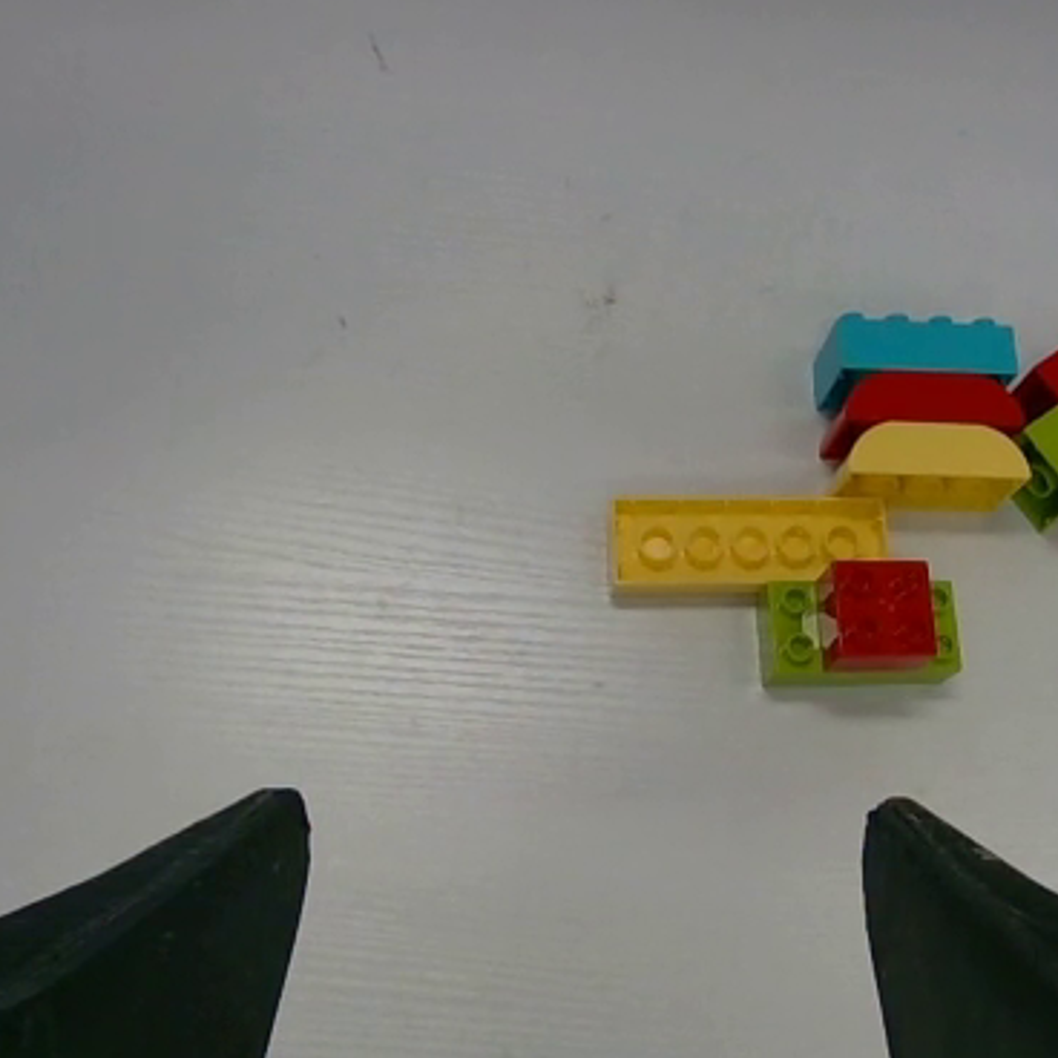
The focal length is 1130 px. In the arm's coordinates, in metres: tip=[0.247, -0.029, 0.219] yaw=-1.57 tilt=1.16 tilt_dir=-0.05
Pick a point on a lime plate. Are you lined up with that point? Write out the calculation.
Lime plate: at (794, 662)
Going straight down, the gripper lands at: (518, 923)
Gap right in the picture ≈ 0.085 m
Gap up in the picture ≈ 0.082 m
Picture right, in the arm's axes = (cos(yaw), sin(yaw)) = (cos(-1.57), sin(-1.57)) = (0.001, -1.000)
Picture up, in the arm's axes = (-sin(yaw), cos(yaw)) = (1.000, 0.001)
Move = gap right × picture right + gap up × picture up = 0.085 × (0.001, -1.000) + 0.082 × (1.000, 0.001) = (0.082, -0.085) m
Goal = tip + move = (0.247, -0.029) + (0.082, -0.085) = (0.329, -0.114) m
Length of the move = √(0.082² + (-0.085)²) = 0.118 m
Lined up (within 0.02 m)? 0.118 ≥ 0.02, so no
